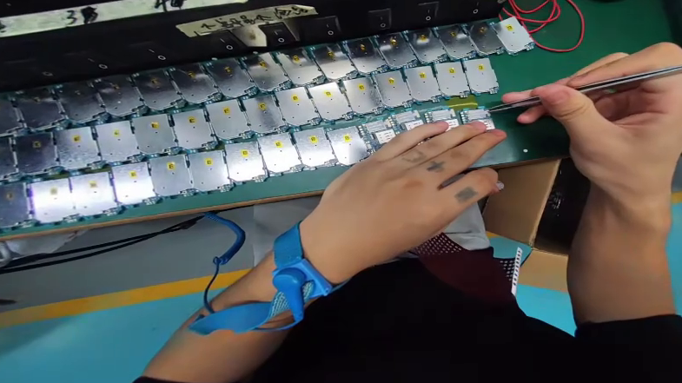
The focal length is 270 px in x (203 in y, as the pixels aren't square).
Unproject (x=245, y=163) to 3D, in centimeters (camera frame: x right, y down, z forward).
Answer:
(-5.9, -2.6, 20.3)

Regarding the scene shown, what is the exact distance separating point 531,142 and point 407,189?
0.136 metres

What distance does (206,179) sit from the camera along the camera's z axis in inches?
8.24

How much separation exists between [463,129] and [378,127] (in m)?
0.060

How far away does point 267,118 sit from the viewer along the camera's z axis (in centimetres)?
19.7

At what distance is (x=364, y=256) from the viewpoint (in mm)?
170

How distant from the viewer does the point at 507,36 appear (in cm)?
15.6

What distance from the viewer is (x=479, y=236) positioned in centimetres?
37.8

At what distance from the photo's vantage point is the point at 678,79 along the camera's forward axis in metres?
0.078

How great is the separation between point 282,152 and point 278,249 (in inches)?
3.16

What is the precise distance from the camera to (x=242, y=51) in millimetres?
192

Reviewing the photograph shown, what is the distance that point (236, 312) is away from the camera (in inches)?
8.29

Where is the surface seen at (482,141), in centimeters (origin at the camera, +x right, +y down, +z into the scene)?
(8.9, -4.1, 15.5)

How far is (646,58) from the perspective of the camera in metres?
0.081

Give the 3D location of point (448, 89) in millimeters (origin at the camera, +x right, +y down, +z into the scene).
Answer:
(74, -97, 170)
